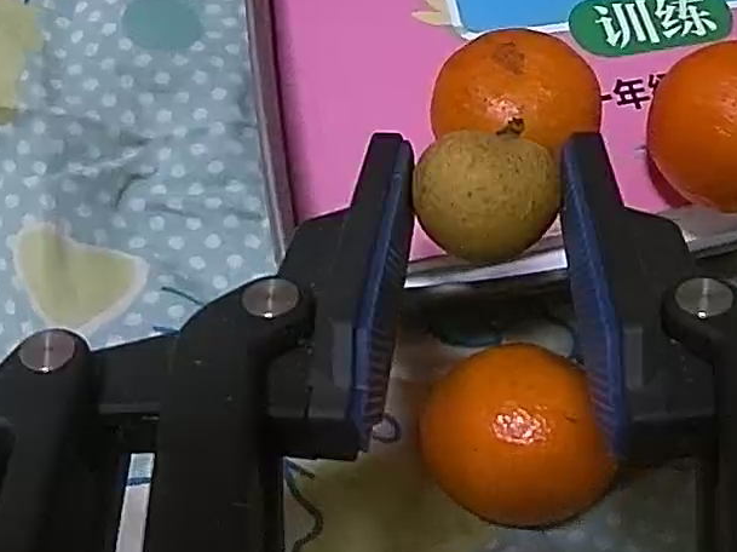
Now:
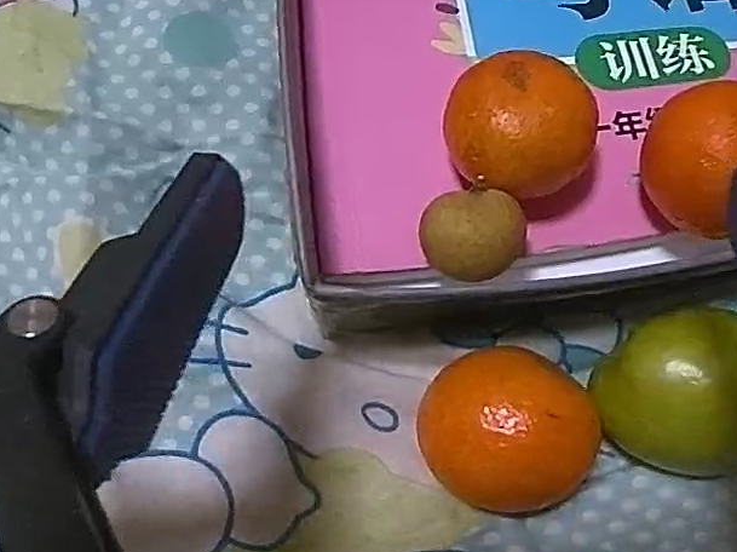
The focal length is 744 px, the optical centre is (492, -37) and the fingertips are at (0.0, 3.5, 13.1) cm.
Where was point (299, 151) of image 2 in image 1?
[274, 139]
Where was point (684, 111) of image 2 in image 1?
[690, 76]
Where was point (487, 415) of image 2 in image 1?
[500, 424]
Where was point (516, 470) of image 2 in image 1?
[532, 480]
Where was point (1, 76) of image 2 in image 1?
out of view
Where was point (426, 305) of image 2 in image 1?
[428, 301]
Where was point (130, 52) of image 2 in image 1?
[86, 40]
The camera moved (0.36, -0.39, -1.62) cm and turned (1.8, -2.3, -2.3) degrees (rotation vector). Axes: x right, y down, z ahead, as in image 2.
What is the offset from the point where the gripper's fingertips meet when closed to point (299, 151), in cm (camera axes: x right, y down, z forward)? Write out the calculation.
Same point in image 1: (274, 139)
Lens distortion: small
Without the rotation = (274, 139) rotated by (-1.8, 2.3, 2.3) degrees = (297, 153)
Shift in x = 297 - 299 = -2 px, too small to triangulate
Estimated depth ~ 16.4 cm
Right of the camera ~ -4.4 cm
Down from the camera ~ 4.4 cm
Offset = (right, down, depth) - fingertips = (-4.4, 4.4, 16.4) - (0.0, 3.5, 13.1) = (-4.4, 0.9, 3.3) cm
Would closing now pinch that exact spot? no
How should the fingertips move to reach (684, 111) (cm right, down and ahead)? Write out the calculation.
Same point in image 1: (690, 76)
Lens distortion: small
Without the rotation = (690, 76) rotated by (-1.8, 2.3, 2.3) degrees = (718, 110)
Shift in x = 718 - 684 = 34 px
Pixels from centre = 718 - 492 = 226 px
Depth = (focal length * move right - pixels from centre * move ahead) / shift = (744 * 0.36 - 226 * (-1.62)) / 34 = (267.84 - (-366.12)) / 34 = 633.96 / 34 = 18.6 cm
Right of the camera ~ 5.0 cm
Down from the camera ~ 3.9 cm
Offset = (right, down, depth) - fingertips = (5.0, 3.9, 18.6) - (0.0, 3.5, 13.1) = (5.0, 0.4, 5.5) cm
Would closing now pinch that exact spot? no
